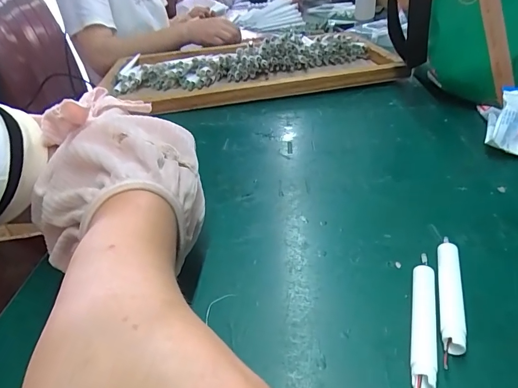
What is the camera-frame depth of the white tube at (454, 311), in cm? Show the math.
Edge pixels: (444, 237), (455, 355)
Physical span across the line of sight ≈ 7.2 cm
Span in the image = sqrt((455 - 444)^2 + (355 - 237)^2) = 119 px
Focal length ≈ 370 px
Depth = focal length * physical span / span in the image = 370 * 7.2 / 119 = 22.4 cm
